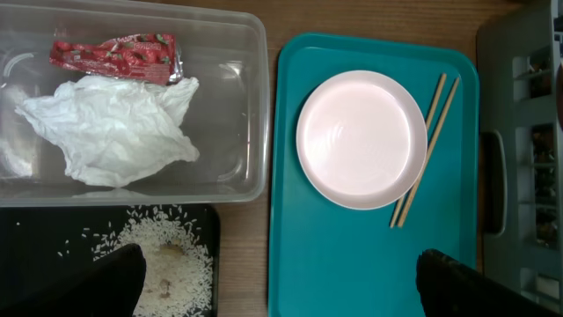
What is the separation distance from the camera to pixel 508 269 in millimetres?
398

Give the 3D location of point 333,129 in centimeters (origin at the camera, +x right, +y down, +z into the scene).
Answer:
(7.2, -4.1, 39.8)

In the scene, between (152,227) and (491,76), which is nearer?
(152,227)

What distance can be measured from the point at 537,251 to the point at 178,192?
460 millimetres

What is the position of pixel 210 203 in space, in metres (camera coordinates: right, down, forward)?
(-0.093, 0.058, 0.374)

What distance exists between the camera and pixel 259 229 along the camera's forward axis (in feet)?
1.247

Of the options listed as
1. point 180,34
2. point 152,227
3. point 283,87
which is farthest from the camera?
point 283,87

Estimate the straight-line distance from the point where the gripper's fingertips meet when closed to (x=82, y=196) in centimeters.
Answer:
28.5

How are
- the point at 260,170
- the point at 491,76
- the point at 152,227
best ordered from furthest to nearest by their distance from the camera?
the point at 491,76, the point at 152,227, the point at 260,170

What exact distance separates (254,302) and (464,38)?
500 millimetres

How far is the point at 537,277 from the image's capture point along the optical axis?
0.367 meters

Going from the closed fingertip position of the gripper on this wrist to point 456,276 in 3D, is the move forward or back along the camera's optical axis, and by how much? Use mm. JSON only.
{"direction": "back", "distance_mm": 20}

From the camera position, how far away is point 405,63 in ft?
1.380

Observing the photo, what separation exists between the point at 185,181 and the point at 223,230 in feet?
0.263

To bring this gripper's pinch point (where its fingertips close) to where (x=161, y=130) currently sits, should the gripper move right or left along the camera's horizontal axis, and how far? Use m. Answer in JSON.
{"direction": "left", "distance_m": 0.140}

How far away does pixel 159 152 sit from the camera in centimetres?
33.7

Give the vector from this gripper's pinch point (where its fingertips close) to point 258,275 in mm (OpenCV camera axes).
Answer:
(-31, 119, 282)

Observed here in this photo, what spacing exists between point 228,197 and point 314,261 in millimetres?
159

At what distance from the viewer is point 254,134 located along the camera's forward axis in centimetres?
37.4

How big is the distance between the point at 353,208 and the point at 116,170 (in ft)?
0.977

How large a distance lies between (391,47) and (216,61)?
24.5 cm

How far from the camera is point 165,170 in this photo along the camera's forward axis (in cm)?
36.1

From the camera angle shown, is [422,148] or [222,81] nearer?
[222,81]

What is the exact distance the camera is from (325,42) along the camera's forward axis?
395 mm

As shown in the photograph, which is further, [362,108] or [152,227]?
[362,108]

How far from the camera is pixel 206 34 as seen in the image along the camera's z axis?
1.034 feet

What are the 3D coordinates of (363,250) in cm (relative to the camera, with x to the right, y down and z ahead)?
(11.5, 12.8, 40.1)
